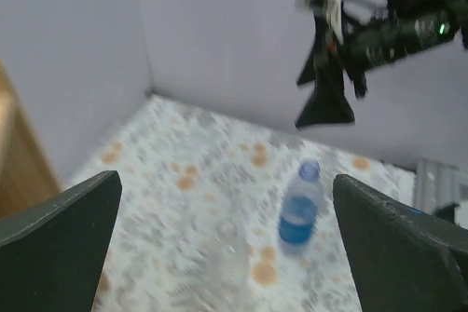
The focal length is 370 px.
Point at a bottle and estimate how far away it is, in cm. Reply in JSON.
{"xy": [303, 200], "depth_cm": 58.6}
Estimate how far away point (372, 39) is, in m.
0.414
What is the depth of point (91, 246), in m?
0.119
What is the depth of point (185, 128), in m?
0.944
